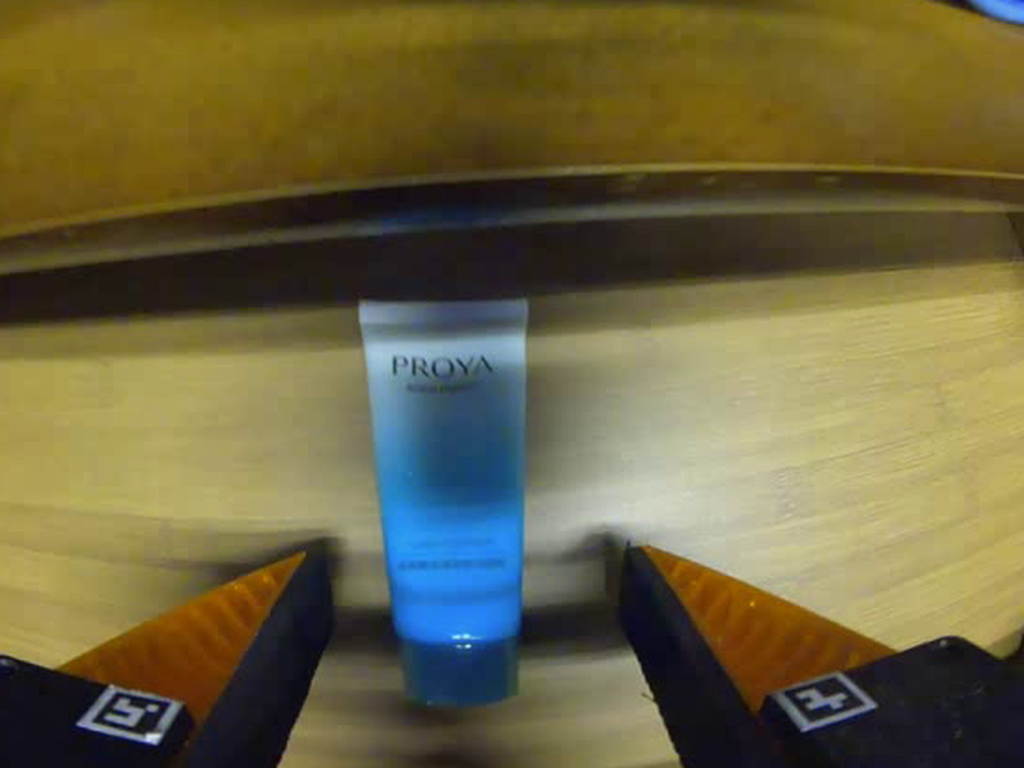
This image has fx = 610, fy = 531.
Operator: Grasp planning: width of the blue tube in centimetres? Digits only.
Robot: 3.3
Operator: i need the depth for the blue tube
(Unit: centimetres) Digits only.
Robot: 13.1
